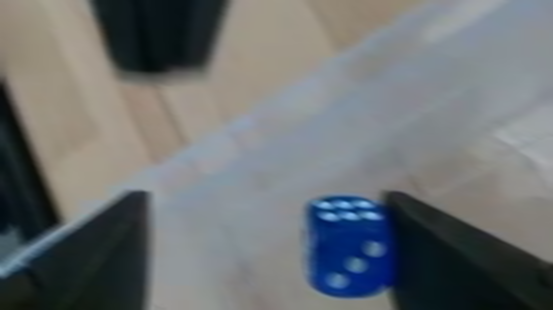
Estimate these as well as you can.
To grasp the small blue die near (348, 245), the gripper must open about 1.5 centimeters.
